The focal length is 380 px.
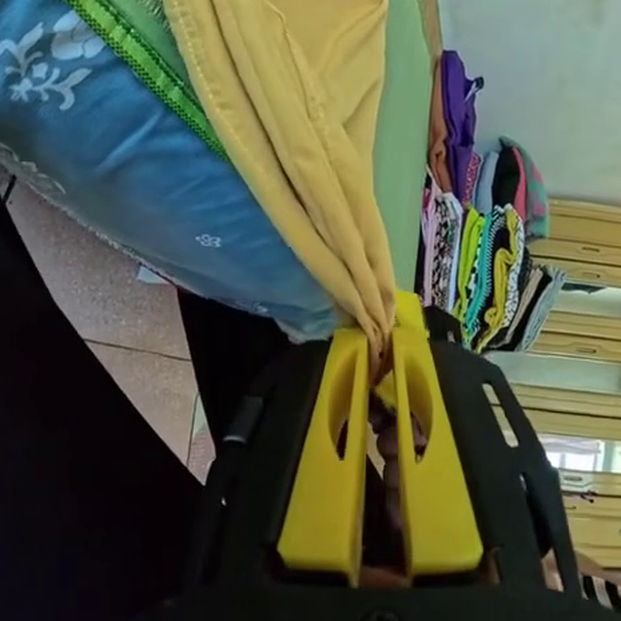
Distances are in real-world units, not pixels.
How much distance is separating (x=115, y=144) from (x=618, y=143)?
7.399 ft

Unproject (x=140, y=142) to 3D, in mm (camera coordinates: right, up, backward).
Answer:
(-151, 146, -300)

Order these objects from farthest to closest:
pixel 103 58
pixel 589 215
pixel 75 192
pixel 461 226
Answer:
pixel 589 215 > pixel 461 226 > pixel 75 192 > pixel 103 58

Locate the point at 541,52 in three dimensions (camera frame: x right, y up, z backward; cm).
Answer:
(89.3, 111.2, -116.7)

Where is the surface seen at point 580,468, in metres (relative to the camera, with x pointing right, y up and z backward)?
(1.612, -0.947, -1.753)

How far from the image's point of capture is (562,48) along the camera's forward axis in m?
1.103

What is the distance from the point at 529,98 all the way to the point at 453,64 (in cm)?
57.6

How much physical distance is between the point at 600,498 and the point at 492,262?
178.6cm

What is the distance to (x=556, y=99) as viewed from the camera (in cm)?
137.6

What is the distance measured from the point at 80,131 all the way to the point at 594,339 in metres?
2.518

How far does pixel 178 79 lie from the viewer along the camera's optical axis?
0.857 feet

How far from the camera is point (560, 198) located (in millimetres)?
2095

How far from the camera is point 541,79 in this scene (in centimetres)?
130.2

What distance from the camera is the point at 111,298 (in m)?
1.018

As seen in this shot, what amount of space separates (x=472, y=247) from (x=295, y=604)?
1276mm

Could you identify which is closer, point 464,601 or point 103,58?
point 464,601

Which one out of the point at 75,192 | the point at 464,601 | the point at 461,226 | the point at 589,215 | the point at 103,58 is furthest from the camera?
the point at 589,215

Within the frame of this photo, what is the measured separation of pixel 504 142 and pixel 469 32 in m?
0.722

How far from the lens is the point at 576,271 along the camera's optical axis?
1.927 m

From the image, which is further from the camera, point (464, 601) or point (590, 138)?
point (590, 138)

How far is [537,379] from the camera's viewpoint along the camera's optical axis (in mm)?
1982

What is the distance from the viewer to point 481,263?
46.28 inches

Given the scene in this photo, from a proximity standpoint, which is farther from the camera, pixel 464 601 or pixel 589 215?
pixel 589 215
